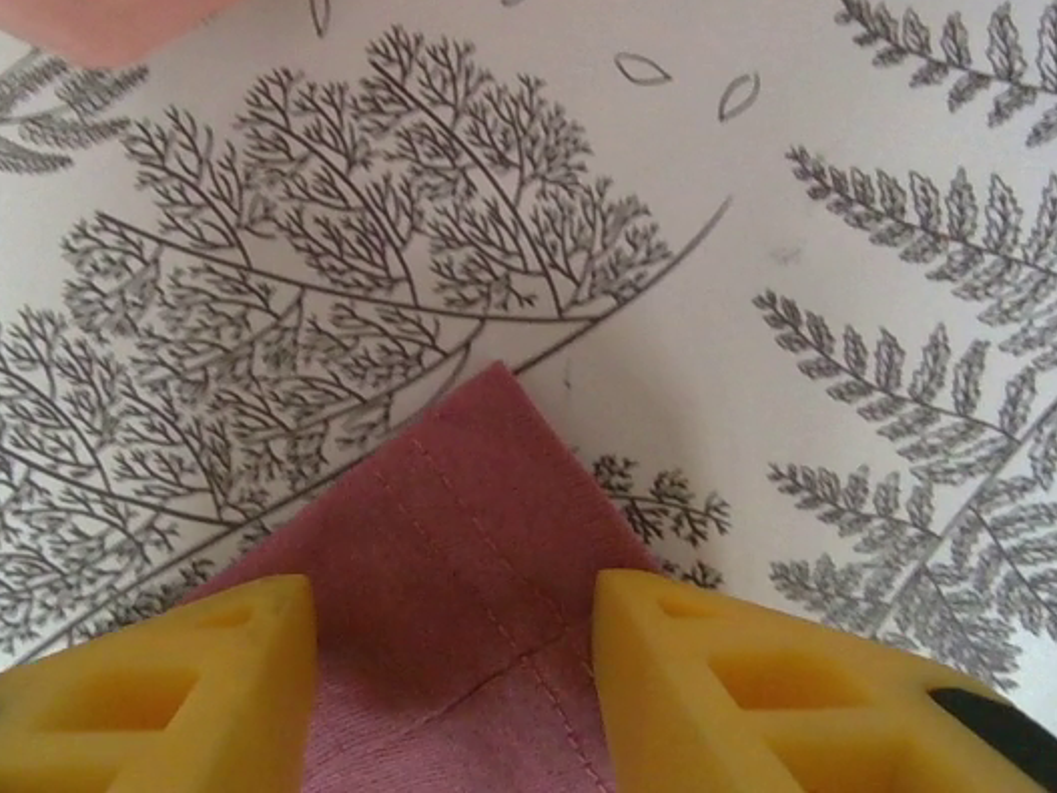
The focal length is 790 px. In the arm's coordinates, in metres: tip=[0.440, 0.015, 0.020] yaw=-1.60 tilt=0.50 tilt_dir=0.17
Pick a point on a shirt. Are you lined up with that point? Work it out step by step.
Shirt: at (470, 533)
Where the gripper would land: (458, 597)
Error right in the image ≈ 0.002 m
Error up in the image ≈ 0.008 m
Image right, in the arm's axes = (cos(yaw), sin(yaw)) = (cos(-1.60), sin(-1.60)) = (-0.029, -1.000)
Image up, in the arm's axes = (-sin(yaw), cos(yaw)) = (1.000, -0.029)
Move = error right × image right + error up × image up = 0.002 × (-0.029, -1.000) + 0.008 × (1.000, -0.029) = (0.008, -0.002) m
Target = tip + move = (0.440, 0.015) + (0.008, -0.002) = (0.448, 0.013) m
Distance to move = √(0.008² + (-0.002)²) = 0.008 m
Lined up (within 0.02 m)? 0.008 < 0.02, so yes
